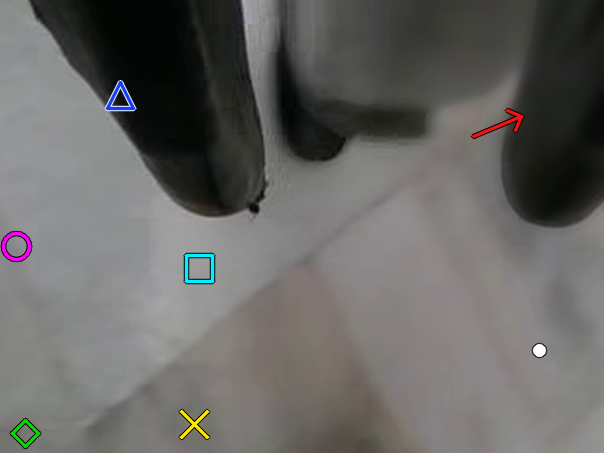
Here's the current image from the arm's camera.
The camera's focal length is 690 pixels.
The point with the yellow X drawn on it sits 58.6 centimeters from the camera.
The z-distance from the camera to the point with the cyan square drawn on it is 58.7 centimeters.
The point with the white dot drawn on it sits 61.3 centimeters from the camera.
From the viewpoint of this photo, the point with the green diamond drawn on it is 57.3 centimeters away.
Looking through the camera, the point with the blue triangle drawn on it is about 7.1 centimeters away.
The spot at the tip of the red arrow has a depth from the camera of 9.3 centimeters.
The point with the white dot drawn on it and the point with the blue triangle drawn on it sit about 60.6 centimeters from each other.
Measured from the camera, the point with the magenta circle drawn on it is 57.4 centimeters away.
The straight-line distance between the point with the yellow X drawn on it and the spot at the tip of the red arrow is 53.9 centimeters.
